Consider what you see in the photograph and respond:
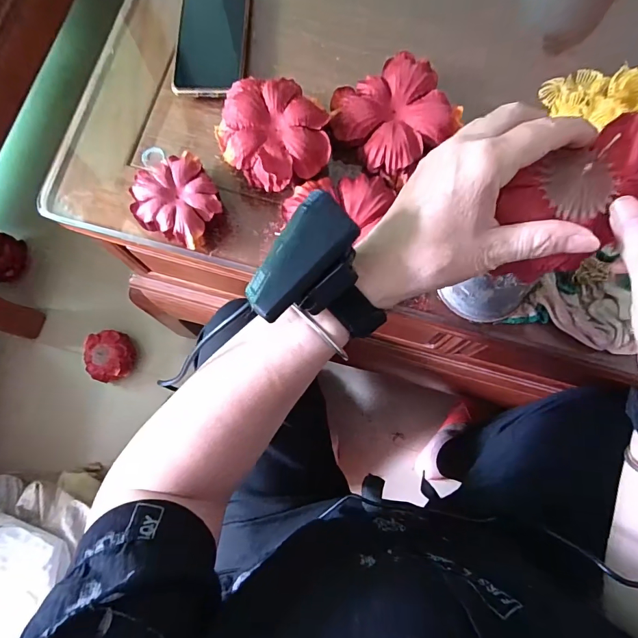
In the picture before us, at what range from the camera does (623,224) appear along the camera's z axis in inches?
9.45

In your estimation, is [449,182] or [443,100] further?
[443,100]

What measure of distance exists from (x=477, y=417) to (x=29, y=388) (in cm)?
101.1

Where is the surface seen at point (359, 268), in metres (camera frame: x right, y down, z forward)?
(0.024, -0.029, 0.240)

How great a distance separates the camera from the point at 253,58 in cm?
47.2

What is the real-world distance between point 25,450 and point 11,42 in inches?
32.50

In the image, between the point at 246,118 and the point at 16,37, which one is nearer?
the point at 246,118

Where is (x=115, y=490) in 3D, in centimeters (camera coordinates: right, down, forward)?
(-12.5, 10.7, 23.6)

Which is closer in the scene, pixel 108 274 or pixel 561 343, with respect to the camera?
pixel 561 343

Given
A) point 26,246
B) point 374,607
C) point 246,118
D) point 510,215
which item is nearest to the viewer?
point 374,607

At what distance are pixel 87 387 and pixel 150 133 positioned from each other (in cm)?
74.6

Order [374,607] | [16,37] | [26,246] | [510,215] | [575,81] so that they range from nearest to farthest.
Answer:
[374,607], [510,215], [575,81], [16,37], [26,246]

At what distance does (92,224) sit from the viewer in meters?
0.428

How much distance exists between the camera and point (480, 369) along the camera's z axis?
0.550m

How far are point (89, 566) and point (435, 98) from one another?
1.556ft

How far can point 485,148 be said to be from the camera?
21.9 cm

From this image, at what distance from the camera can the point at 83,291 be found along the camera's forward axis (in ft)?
3.457

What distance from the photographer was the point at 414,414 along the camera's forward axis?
876mm

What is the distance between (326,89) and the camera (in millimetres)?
447

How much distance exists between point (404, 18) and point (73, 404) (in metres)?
1.009

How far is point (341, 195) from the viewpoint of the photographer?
0.390 m

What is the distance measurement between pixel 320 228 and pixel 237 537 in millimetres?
357

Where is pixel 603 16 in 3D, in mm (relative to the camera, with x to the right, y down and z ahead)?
(439, -462, 658)
